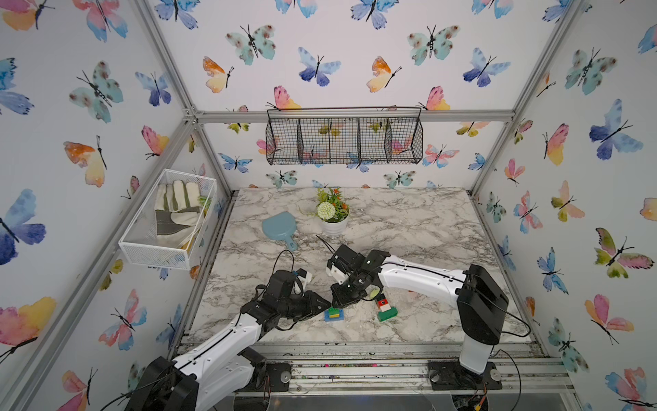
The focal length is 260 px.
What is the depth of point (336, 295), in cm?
71.9
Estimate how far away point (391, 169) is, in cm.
118.6
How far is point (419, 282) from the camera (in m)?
0.534
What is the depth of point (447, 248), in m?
1.041
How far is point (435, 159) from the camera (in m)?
1.140
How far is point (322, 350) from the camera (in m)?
0.821
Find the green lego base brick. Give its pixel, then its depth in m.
(385, 315), 0.852 m
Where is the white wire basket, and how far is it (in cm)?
(180, 214), 76.7 cm
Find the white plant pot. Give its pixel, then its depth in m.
(330, 227), 1.032 m
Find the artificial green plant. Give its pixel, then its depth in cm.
(331, 208), 93.3 cm
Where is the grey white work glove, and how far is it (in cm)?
(180, 214), 76.7 cm
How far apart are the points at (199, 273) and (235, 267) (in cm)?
16.5
